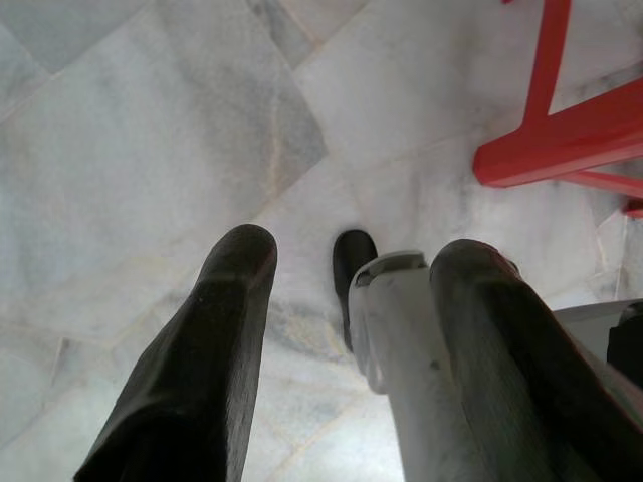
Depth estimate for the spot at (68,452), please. 0.612m.
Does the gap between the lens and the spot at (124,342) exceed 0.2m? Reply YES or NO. YES.
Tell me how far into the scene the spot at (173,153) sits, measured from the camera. 0.603m.
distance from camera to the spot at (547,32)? 0.543m.
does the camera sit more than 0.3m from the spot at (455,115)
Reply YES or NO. YES.
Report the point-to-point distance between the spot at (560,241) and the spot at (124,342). 0.716m.
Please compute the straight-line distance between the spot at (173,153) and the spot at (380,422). 0.529m.
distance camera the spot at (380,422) 0.663m.
